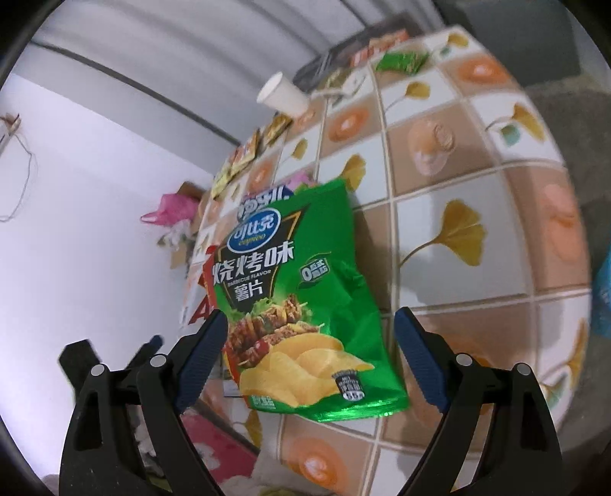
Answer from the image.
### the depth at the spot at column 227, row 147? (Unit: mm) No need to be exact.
1309 mm

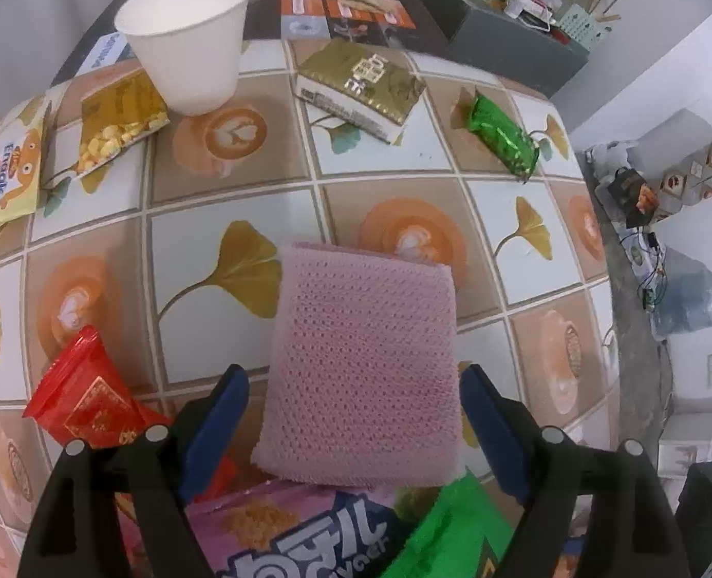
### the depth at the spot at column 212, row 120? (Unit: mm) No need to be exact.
164 mm

